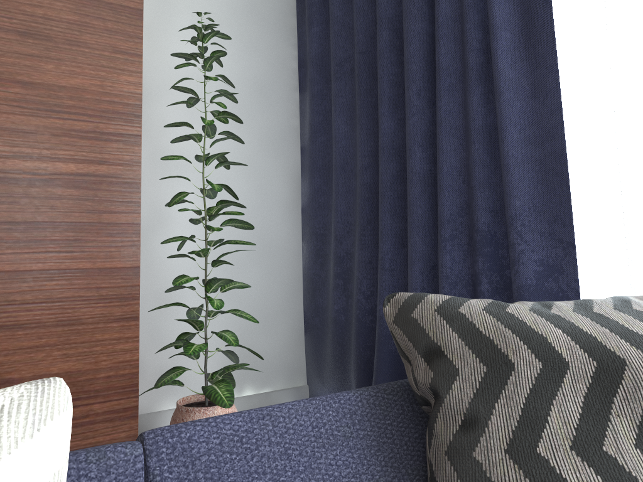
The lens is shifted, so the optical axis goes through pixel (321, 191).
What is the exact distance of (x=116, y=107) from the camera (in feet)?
5.16

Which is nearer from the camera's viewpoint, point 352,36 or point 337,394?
point 337,394

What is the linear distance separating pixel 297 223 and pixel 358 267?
59 centimetres

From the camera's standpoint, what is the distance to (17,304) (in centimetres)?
139

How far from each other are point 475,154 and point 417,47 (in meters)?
0.56

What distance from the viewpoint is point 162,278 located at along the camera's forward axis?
8.65 feet

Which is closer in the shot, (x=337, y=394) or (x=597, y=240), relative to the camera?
(x=337, y=394)

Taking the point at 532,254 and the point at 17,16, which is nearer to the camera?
the point at 17,16

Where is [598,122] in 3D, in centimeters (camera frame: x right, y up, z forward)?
(89, 22, 179)

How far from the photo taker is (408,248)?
229 cm

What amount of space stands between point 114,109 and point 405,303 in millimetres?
1063

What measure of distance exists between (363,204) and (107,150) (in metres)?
1.33

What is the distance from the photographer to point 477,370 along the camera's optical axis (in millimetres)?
787

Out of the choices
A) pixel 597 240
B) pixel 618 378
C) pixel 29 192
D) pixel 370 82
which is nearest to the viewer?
pixel 618 378

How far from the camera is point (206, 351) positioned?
2.18 meters

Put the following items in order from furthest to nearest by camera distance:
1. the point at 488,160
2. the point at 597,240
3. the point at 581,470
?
the point at 488,160 → the point at 597,240 → the point at 581,470

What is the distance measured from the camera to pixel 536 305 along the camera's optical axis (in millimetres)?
873

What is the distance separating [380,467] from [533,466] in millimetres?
206

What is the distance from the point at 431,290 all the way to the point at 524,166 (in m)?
0.66

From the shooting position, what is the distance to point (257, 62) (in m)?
3.04

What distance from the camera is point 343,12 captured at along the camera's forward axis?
283 cm

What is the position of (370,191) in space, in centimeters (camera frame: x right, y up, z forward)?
(23, 0, 260)

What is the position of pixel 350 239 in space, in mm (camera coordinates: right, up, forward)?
(141, -236, 2728)
